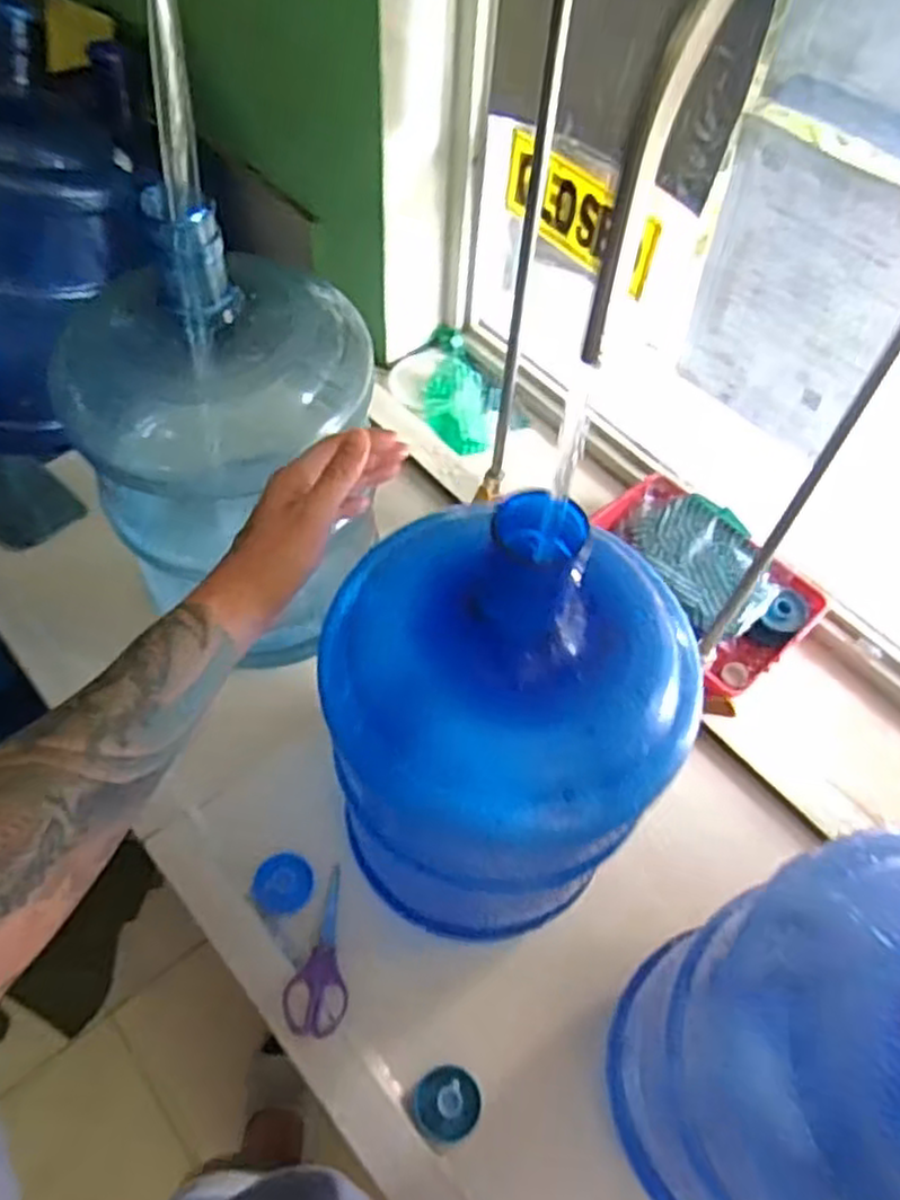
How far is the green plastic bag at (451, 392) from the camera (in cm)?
113.1
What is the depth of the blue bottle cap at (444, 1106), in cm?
69.5
